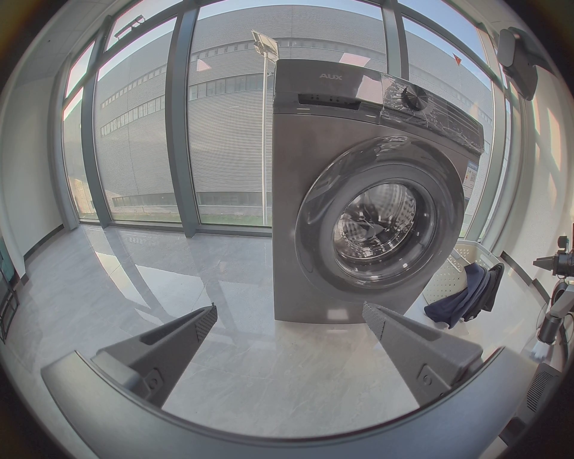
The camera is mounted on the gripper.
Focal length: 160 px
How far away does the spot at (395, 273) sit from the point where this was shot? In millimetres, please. About 403 mm.
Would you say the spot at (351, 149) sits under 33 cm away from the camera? Yes.
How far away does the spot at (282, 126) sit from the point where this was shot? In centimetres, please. About 27.1 cm.
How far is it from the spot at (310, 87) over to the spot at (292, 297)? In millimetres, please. About 571 mm.
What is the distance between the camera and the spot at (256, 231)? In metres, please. About 1.204 m.
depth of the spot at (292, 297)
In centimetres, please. About 50.6 cm.
